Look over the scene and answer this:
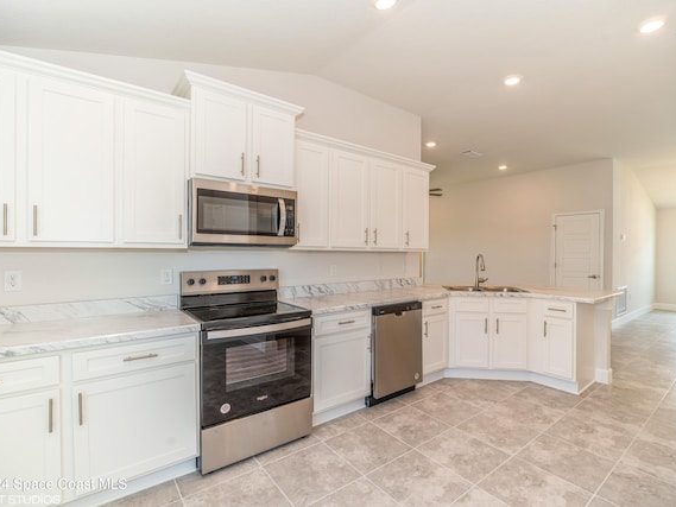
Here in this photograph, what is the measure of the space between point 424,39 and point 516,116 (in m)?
1.98

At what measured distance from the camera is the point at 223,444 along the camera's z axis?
208cm

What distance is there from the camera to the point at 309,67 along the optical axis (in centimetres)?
305

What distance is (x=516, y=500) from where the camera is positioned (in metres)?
1.83

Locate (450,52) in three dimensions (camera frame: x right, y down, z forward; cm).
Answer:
(90, -160, 269)

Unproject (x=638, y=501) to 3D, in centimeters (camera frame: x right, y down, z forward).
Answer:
(163, 134, 180)

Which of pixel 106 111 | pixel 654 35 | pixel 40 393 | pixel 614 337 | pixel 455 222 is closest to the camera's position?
pixel 40 393

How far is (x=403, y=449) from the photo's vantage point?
2316mm

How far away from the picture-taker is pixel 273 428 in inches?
89.4

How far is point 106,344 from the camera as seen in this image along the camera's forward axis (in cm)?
178

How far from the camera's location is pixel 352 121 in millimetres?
3554

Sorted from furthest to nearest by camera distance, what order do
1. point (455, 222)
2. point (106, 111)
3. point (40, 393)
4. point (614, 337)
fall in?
point (455, 222) → point (614, 337) → point (106, 111) → point (40, 393)

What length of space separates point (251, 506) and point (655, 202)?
10.0m

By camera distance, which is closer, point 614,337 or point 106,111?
point 106,111

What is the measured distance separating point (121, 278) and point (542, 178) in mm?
6732

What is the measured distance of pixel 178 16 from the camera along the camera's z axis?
2100 millimetres

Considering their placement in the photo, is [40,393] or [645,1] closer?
[40,393]

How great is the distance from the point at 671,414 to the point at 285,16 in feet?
14.0

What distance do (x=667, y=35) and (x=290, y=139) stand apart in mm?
2884

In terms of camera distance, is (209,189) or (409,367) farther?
(409,367)

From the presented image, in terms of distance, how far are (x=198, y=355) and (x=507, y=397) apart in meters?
2.74

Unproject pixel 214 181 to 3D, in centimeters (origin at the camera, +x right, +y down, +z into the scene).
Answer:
(-83, -49, 233)

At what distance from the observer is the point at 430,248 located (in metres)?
8.18
